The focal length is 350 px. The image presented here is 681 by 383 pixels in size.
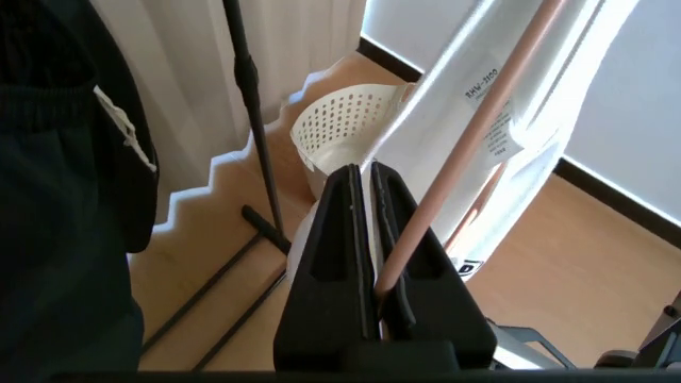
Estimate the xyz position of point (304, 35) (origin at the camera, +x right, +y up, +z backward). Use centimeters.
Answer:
(-12.4, 58.6, -129.6)

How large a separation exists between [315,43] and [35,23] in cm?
119.4

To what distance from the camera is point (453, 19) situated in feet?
4.16

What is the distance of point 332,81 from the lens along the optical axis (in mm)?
1608

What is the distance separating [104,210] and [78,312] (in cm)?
11.0

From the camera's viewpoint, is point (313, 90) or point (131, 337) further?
point (313, 90)

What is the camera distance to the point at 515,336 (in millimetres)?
896

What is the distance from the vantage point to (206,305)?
1.09 m

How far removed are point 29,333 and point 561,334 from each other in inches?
50.82

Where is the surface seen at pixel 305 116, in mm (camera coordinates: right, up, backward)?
(-102, 240, -1105)

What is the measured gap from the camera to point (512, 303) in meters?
1.13

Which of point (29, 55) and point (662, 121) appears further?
point (662, 121)

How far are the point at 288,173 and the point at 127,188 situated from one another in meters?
0.90

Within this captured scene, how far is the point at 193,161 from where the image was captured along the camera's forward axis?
3.985 ft

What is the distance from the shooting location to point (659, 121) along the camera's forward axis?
3.423 feet

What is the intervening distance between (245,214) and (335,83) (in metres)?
0.76

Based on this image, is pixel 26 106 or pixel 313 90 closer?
pixel 26 106

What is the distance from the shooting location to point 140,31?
2.577 feet

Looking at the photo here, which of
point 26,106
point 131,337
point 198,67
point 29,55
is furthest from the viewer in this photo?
point 198,67

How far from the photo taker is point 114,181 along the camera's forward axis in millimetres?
425

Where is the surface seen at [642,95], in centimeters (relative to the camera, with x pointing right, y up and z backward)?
(91.6, 28.9, -103.0)

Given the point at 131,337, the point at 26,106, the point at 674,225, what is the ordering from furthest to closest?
the point at 674,225
the point at 131,337
the point at 26,106

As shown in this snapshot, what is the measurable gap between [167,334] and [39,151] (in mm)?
964
